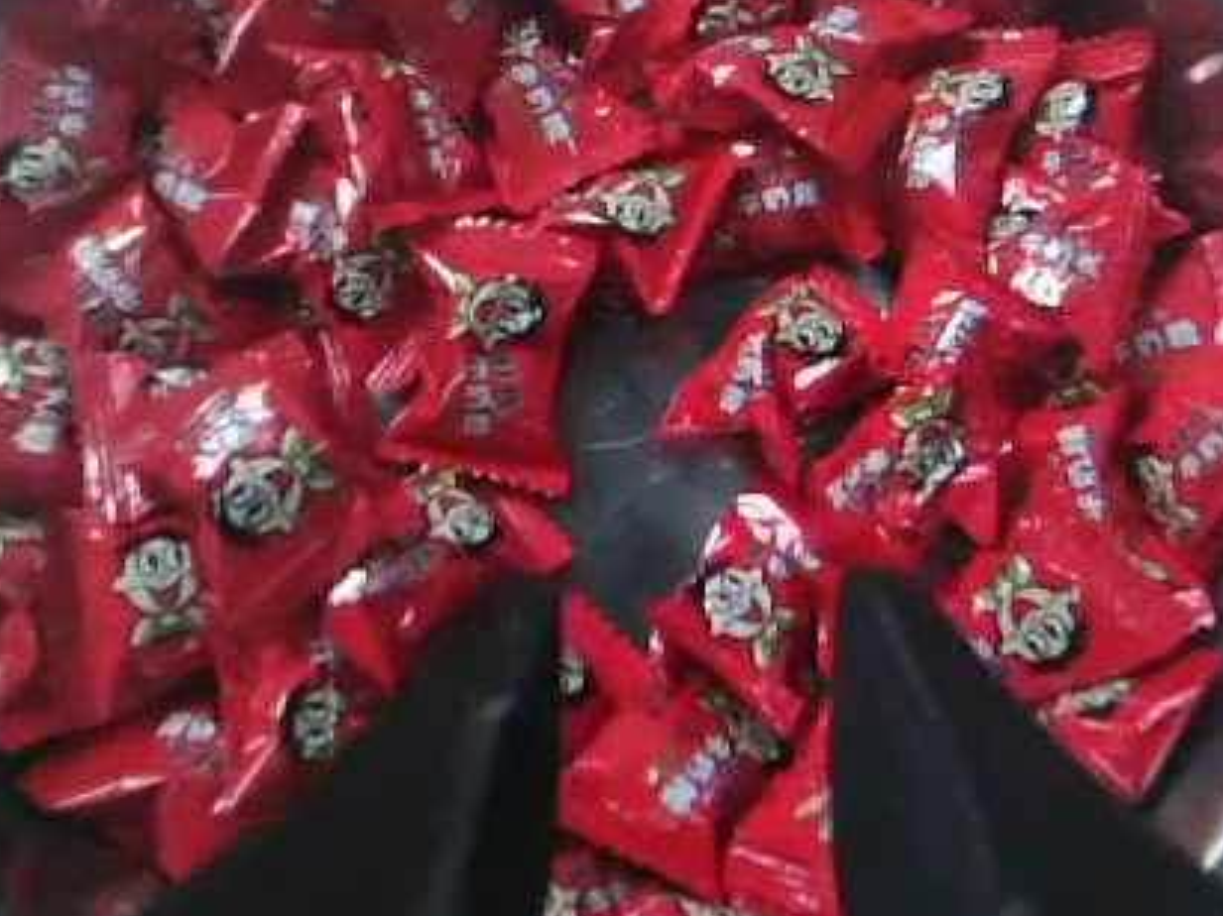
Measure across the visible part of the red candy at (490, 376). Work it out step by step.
Actual size ≈ 3.9 cm
Edge pixels: (473, 470), (518, 228)
Size in pixels = √((518 − 473)² + (470 − 228)²) = 246 px
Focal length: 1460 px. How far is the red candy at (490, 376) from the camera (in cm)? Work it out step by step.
Distance = focal length × actual size / size in pixels = 1460 × 3.9 / 246 = 23.1 cm
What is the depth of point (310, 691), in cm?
20.8
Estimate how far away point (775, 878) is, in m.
0.196
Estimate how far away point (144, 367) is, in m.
0.225
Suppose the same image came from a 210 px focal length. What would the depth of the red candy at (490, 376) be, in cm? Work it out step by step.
Distance = focal length × actual size / size in pixels = 210 × 3.9 / 246 = 3.3 cm
